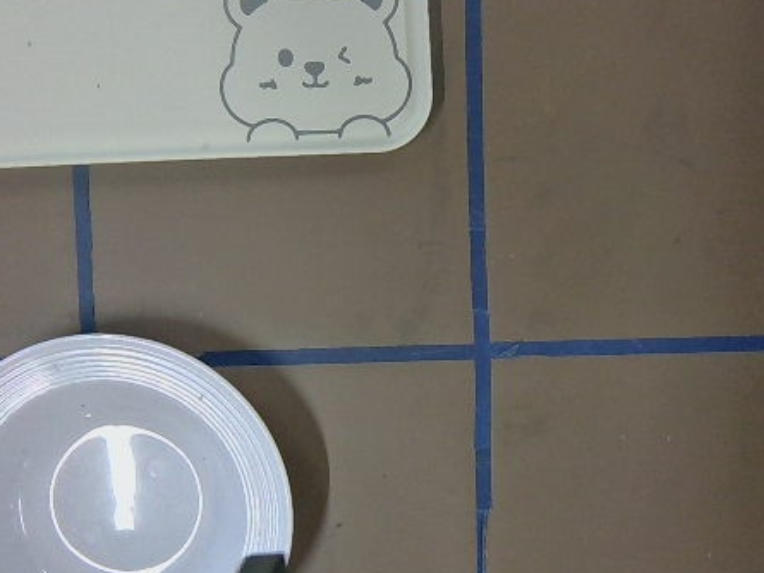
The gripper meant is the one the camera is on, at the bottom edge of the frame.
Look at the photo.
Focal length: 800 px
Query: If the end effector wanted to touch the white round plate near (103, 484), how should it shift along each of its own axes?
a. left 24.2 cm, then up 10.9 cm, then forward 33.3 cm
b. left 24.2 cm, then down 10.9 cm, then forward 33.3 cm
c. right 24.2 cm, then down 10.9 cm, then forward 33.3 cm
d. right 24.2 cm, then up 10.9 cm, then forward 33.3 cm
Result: b. left 24.2 cm, then down 10.9 cm, then forward 33.3 cm
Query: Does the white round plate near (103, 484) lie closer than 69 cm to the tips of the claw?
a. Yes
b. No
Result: a. Yes
